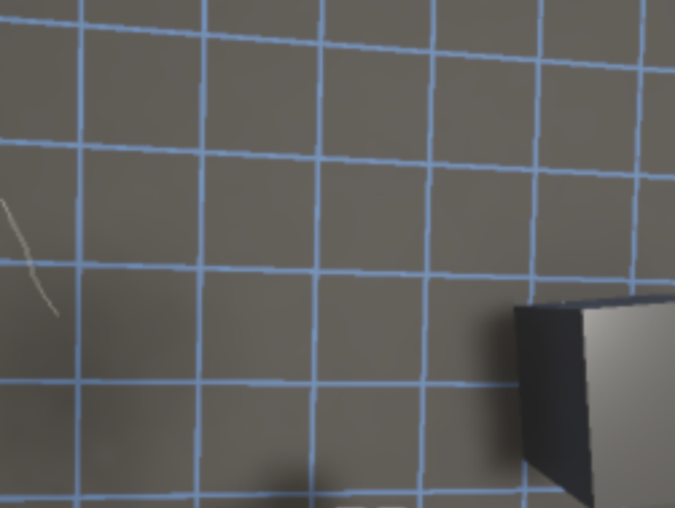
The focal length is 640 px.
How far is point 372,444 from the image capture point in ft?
0.649

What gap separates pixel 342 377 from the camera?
0.199m

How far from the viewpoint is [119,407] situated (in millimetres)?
194

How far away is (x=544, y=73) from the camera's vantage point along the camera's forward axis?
0.209m

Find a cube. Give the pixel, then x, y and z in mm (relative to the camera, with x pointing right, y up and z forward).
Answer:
(649,396), at (78, -36, 152)

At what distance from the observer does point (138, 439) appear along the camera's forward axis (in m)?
0.194
